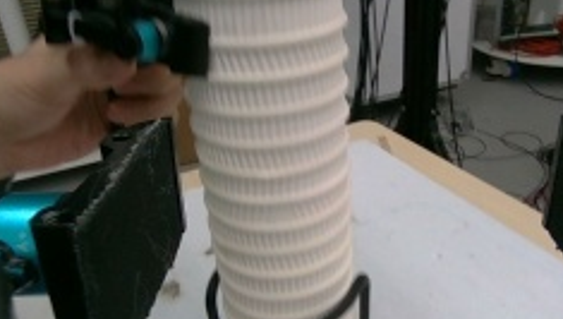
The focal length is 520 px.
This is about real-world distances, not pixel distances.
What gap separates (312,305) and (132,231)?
0.657 ft

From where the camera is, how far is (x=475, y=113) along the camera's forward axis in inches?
95.33

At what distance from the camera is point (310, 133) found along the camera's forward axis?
0.772ft

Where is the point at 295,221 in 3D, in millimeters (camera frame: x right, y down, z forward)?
(7, 30, 249)

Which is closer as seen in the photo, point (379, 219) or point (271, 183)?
point (271, 183)

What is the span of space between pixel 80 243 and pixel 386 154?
66.2 centimetres

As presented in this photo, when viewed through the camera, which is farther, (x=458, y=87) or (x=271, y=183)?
(x=458, y=87)

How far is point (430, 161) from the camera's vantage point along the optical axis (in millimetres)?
710

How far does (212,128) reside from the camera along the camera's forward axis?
238 mm

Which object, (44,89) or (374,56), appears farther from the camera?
(374,56)

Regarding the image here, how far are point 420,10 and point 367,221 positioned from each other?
100.2cm

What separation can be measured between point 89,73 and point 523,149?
209.6 centimetres

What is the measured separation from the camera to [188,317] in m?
0.466

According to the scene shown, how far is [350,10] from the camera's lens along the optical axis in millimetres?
1939

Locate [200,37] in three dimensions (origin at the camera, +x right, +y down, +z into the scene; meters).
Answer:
(-0.031, -0.048, 0.208)

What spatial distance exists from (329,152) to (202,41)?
3.05 inches

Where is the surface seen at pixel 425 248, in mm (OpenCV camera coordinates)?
(147, 91, 521)

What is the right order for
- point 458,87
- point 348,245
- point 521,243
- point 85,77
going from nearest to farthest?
1. point 85,77
2. point 348,245
3. point 521,243
4. point 458,87

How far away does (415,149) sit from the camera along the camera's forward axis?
75.0cm

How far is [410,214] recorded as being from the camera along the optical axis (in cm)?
57.9

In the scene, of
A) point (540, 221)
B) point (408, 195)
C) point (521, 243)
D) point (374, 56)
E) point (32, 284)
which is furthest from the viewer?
point (374, 56)

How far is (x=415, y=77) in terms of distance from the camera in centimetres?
150.1

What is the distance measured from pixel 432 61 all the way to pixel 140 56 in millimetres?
1370
